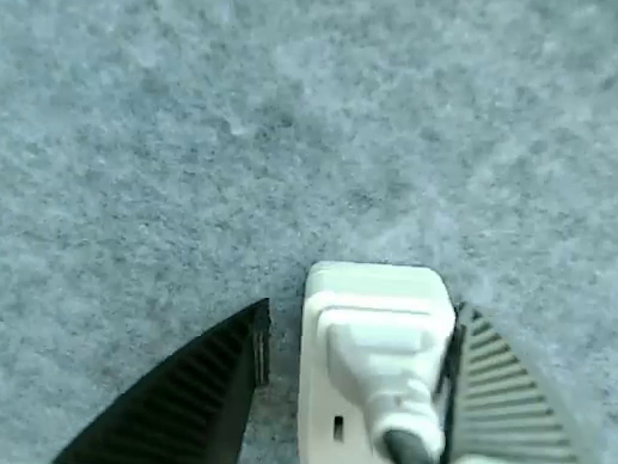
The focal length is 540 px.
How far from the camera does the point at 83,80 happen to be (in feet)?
0.325

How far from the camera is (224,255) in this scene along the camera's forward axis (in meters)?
0.117

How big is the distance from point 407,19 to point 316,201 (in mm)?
37

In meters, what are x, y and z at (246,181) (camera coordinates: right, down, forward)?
(-0.012, -0.010, 0.107)

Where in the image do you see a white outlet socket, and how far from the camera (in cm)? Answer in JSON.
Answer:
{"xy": [362, 300], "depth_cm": 10.3}

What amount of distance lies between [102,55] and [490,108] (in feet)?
0.228

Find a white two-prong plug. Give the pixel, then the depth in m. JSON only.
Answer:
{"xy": [374, 349], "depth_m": 0.101}

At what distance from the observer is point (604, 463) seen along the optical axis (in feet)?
0.467

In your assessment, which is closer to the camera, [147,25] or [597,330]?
[147,25]

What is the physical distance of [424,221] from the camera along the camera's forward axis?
109 mm

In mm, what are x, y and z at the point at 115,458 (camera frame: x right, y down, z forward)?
(-29, 34, 80)

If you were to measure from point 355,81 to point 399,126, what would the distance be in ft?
0.038

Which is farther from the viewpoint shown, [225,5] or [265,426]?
[265,426]

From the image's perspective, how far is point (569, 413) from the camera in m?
0.086

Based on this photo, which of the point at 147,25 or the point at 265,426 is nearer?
the point at 147,25

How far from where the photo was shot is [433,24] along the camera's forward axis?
0.294ft

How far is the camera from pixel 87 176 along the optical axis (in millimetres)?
109

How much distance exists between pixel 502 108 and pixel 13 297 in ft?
0.380

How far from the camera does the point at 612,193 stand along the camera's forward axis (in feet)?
0.337
